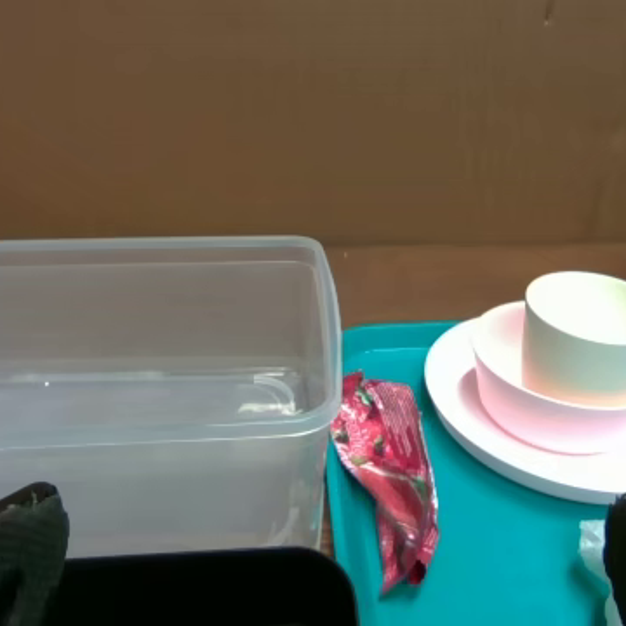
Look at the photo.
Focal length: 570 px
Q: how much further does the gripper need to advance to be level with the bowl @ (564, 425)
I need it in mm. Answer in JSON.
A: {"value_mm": 181}
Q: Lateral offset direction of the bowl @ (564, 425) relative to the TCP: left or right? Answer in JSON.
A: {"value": "right"}
